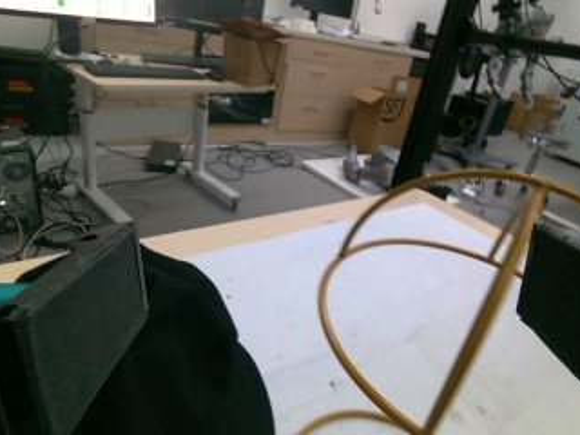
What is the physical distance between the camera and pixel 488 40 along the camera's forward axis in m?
1.377

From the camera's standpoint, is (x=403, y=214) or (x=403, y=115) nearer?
(x=403, y=214)

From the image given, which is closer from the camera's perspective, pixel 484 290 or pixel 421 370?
pixel 421 370

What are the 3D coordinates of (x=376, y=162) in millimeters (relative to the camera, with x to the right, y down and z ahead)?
(570, -366, 2603)

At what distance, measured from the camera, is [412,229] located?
0.705 metres

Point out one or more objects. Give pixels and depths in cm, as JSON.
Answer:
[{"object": "hat", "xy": [178, 361], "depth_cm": 24.1}]

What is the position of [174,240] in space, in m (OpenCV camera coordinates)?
(-0.166, 0.033, 0.569)

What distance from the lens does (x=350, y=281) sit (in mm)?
527

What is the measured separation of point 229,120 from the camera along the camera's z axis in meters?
2.974

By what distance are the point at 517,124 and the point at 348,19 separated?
2.560 meters

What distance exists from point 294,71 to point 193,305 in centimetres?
299.3

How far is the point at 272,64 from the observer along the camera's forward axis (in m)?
1.752

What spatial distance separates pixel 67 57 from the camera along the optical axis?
1494 millimetres

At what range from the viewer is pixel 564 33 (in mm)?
4438

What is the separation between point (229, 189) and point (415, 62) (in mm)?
2446

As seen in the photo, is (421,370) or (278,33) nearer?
(421,370)

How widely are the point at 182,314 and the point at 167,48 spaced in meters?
2.472

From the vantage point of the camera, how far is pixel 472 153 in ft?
11.968
